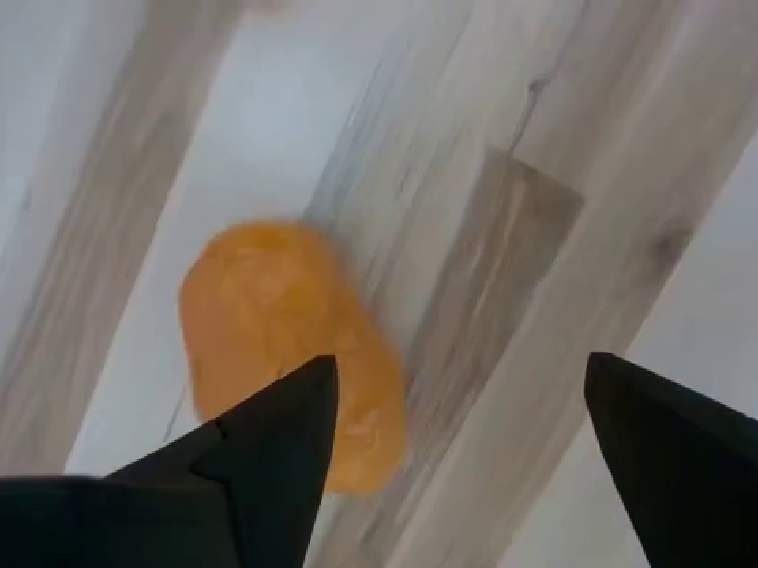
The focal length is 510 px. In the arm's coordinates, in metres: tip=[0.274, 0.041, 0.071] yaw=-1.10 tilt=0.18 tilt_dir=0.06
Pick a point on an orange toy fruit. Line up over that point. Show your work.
Orange toy fruit: pixel (272, 313)
Where the gripper would land: (428, 300)
Offset right in the image: about -0.046 m
Offset up in the image: about 0.007 m (as if seen from straight overhead; perspective puts the point's pixel below the landing spot)
Image right, in the arm's axes = (cos(yaw), sin(yaw)) = (cos(-1.10), sin(-1.10)) = (0.454, -0.891)
Image up, in the arm's axes = (-sin(yaw), cos(yaw)) = (0.891, 0.454)
Move = offset right * image right + offset up * image up = -0.046 * (0.454, -0.891) + 0.007 * (0.891, 0.454) = (-0.015, 0.044) m
Goal = tip + move = (0.274, 0.041) + (-0.015, 0.044) = (0.259, 0.085) m
Length of the move = sqrt((-0.015)^2 + 0.044^2) = 0.046 m
Lined up already (within 0.02 m)? 0.046 >= 0.02, so no
